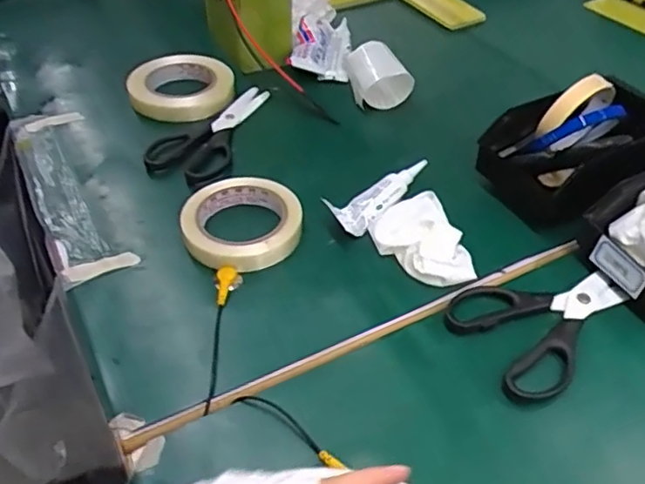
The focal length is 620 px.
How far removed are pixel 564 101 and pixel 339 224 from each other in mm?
244

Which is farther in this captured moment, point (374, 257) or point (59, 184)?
point (59, 184)

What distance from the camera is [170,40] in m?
1.12

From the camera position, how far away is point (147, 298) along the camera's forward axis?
1.781ft

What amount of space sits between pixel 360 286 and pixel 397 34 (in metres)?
0.59

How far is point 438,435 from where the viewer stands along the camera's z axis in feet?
1.46

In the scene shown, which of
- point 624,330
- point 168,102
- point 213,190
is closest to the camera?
point 624,330

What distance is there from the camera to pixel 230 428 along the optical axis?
1.442 feet

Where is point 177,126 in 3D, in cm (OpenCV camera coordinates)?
(-17.1, -13.6, 73.0)

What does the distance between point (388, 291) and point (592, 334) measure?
0.17 meters

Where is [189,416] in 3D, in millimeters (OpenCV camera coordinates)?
(-96, 126, 446)

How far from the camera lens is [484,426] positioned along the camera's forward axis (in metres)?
0.45

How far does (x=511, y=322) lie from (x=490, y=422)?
0.297ft

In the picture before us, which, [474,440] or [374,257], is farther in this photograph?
[374,257]

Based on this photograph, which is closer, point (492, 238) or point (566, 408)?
point (566, 408)

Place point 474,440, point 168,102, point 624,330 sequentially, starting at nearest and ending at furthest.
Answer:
1. point 474,440
2. point 624,330
3. point 168,102

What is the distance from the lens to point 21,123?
74.9 cm

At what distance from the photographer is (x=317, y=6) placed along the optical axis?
3.026 ft

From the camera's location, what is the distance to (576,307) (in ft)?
1.69

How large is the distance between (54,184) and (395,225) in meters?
0.36

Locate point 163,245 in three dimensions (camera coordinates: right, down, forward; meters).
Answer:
(-0.151, 0.003, 0.590)

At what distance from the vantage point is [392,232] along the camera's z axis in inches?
22.52

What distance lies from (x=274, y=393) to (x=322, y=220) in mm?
196
